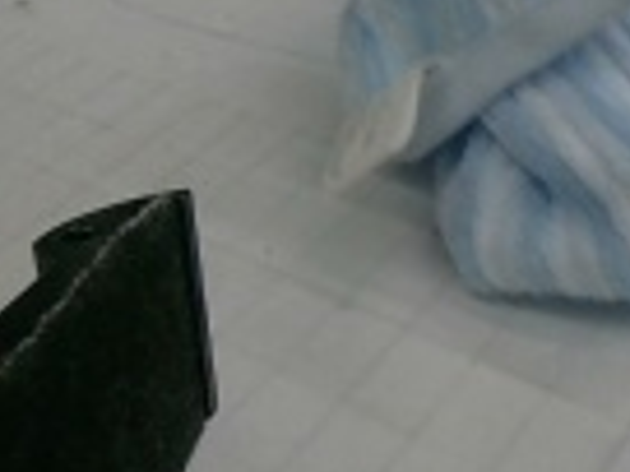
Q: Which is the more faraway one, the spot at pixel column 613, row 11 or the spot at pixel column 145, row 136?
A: The spot at pixel column 145, row 136
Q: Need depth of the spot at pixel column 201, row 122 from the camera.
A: 32.0cm
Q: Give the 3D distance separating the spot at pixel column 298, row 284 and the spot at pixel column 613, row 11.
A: 10.1cm
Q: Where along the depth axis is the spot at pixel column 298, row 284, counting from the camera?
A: 25.5cm
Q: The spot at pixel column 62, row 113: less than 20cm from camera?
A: No
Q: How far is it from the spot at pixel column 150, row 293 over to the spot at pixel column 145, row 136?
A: 23.6cm
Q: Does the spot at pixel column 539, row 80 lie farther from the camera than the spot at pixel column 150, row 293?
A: Yes
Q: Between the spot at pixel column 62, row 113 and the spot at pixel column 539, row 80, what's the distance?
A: 17.4cm
